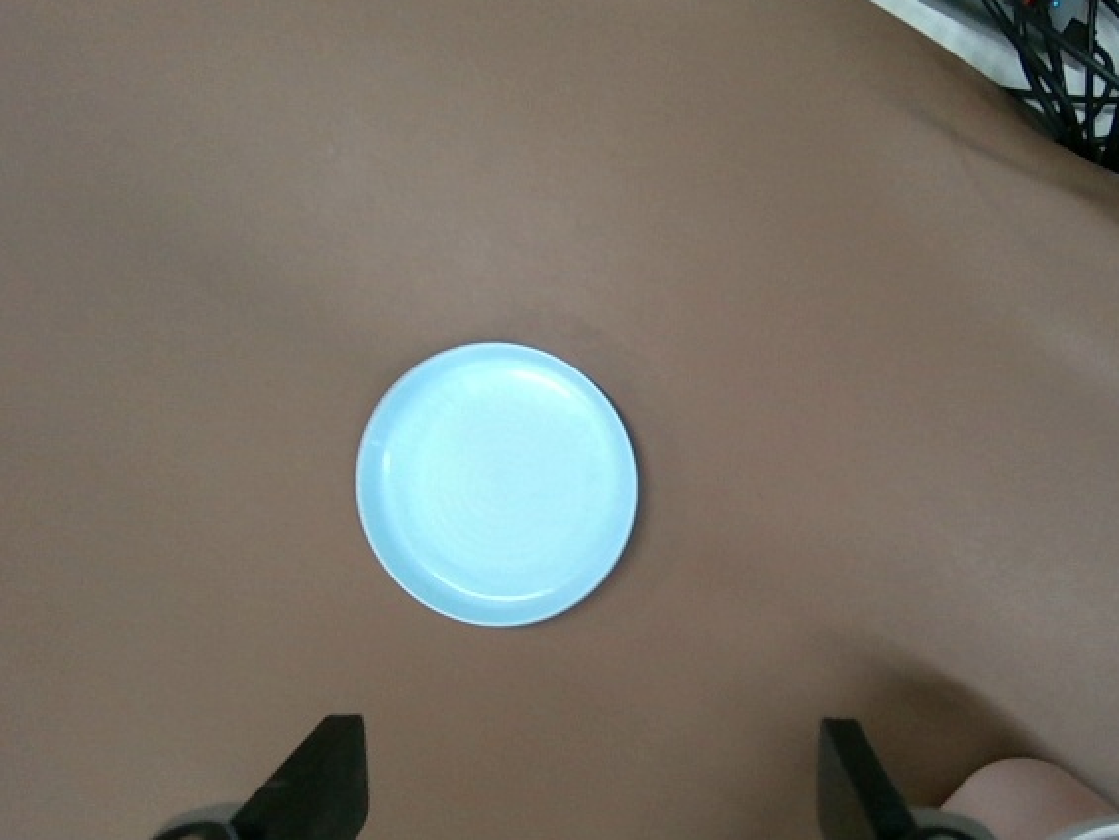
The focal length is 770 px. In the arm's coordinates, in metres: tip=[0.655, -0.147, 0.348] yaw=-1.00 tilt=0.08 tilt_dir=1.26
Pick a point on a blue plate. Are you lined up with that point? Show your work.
Blue plate: at (496, 462)
Going straight down, the gripper lands at: (652, 547)
Gap right in the picture ≈ -0.102 m
Gap up in the picture ≈ 0.060 m
Picture right, in the arm's axes = (cos(yaw), sin(yaw)) = (cos(-1.00), sin(-1.00)) = (0.540, -0.841)
Picture up, in the arm's axes = (-sin(yaw), cos(yaw)) = (0.841, 0.540)
Move = gap right · picture right + gap up · picture up = -0.102 · (0.540, -0.841) + 0.060 · (0.841, 0.540) = (-0.005, 0.118) m
New position = tip + move = (0.655, -0.147) + (-0.005, 0.118) = (0.650, -0.029) m
Length of the move = √((-0.005)² + 0.118²) = 0.118 m
Lined up (within 0.02 m)? 0.118 ≥ 0.02, so no
